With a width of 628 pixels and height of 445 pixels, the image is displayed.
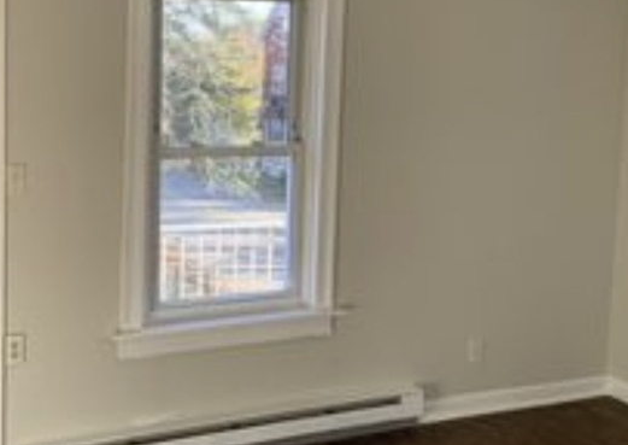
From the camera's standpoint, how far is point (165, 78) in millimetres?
3624

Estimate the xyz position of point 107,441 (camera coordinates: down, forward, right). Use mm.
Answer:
(803, 3539, -756)

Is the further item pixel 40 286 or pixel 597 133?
pixel 597 133

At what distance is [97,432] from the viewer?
358 centimetres

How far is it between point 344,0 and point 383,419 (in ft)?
5.65

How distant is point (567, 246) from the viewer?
4563 mm

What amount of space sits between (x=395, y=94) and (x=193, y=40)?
89 centimetres

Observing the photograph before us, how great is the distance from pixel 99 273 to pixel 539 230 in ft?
6.71

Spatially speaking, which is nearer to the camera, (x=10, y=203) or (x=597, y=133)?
(x=10, y=203)

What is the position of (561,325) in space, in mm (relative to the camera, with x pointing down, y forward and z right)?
(470, 4628, 1137)

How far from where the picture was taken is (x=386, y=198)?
406 centimetres

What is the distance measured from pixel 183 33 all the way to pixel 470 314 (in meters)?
1.79

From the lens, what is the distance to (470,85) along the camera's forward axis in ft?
13.7

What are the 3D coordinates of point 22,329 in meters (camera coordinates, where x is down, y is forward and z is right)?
(0.38, 3.39, -1.04)

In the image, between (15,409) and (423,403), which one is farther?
(423,403)

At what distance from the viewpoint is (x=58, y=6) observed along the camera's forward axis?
3.25 m

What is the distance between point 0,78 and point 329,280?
1.55m

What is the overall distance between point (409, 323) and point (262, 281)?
688 mm

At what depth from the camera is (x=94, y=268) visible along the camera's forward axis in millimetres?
3501

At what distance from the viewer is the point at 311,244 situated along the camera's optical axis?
3.95 m

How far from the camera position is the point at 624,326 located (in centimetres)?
471
